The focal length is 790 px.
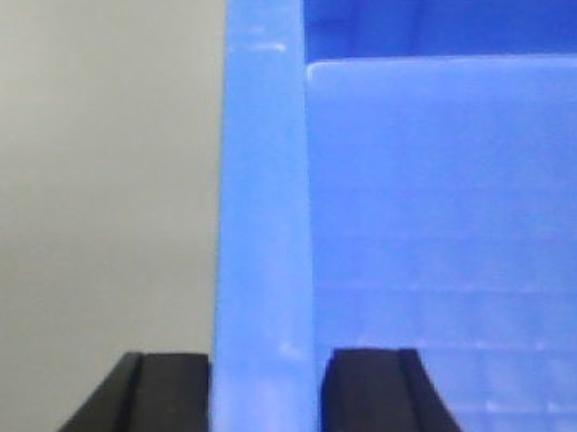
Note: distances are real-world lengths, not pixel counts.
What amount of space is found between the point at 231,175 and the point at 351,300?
0.566 feet

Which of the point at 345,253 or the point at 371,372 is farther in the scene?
the point at 345,253

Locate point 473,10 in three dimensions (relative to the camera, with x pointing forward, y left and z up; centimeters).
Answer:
(30.9, -7.2, 8.0)

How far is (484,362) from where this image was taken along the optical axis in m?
0.28

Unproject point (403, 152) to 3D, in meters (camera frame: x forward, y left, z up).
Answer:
(0.326, -0.047, 0.026)

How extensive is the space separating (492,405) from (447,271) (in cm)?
5.4

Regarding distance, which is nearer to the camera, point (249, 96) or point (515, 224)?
point (249, 96)

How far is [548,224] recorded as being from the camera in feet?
1.00

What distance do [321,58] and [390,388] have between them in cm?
25.6

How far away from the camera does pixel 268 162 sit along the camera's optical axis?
0.12 metres

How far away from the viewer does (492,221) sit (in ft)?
1.02

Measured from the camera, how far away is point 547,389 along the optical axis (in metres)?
0.28

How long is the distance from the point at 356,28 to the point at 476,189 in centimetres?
8.4

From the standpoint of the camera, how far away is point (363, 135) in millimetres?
334

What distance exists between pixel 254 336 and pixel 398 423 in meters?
0.02

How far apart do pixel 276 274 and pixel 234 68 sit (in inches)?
1.42

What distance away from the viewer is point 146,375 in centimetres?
10.8

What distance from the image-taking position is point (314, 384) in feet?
0.37

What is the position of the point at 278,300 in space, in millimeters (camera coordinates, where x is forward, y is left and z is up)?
(106, 1, -11)

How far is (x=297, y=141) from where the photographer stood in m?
0.12

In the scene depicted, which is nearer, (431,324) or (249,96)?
(249,96)
